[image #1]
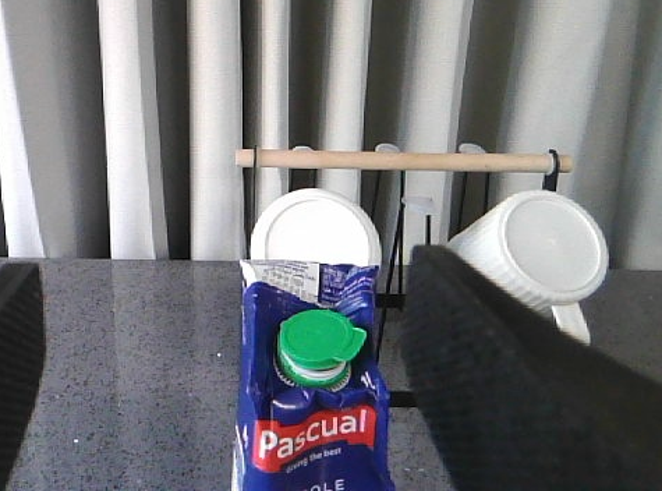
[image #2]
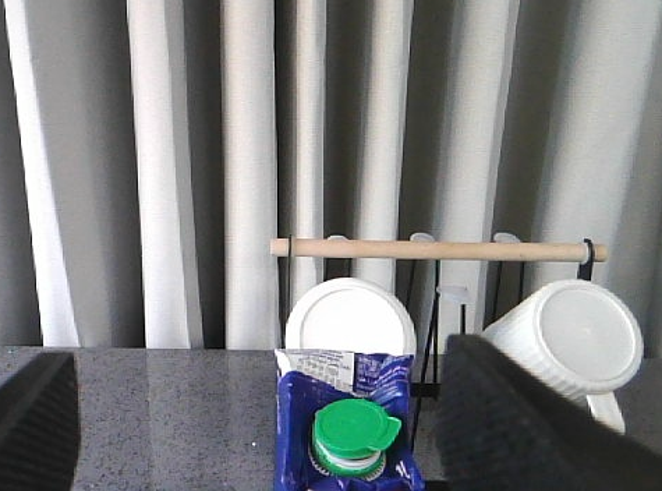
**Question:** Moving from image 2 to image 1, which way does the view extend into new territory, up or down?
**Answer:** Down

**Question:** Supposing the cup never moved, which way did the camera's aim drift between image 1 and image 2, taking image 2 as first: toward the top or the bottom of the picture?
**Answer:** The bottom

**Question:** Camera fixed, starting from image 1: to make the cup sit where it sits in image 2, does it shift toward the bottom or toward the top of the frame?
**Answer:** Toward the bottom

